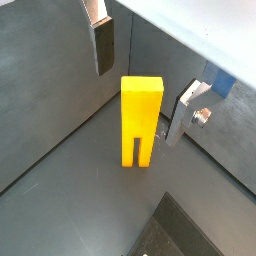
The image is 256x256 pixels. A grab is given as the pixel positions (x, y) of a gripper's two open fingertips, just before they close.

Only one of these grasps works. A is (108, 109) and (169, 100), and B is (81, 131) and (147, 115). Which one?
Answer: A

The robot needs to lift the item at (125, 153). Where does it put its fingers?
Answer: [[110, 108], [169, 106]]

